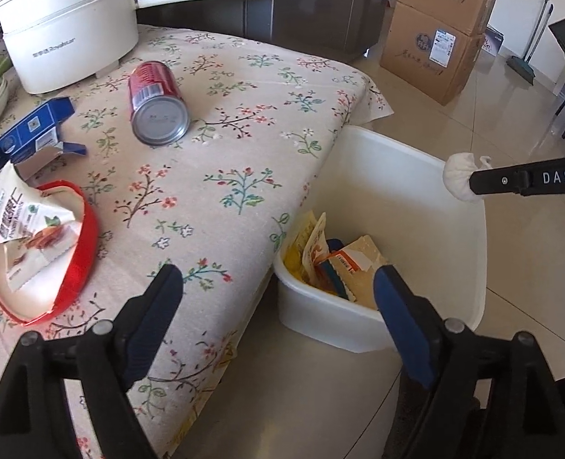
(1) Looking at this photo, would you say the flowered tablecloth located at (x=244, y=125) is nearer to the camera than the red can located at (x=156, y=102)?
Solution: No
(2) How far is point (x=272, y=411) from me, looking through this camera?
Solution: Approximately 38.1 centimetres.
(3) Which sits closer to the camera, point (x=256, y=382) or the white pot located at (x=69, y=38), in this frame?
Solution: The white pot located at (x=69, y=38) is the nearer one.
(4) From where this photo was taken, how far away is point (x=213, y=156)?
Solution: It's about 21.9 centimetres away.
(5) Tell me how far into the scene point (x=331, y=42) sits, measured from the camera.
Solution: Roughly 66.4 centimetres.
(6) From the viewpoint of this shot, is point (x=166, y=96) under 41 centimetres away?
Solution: Yes
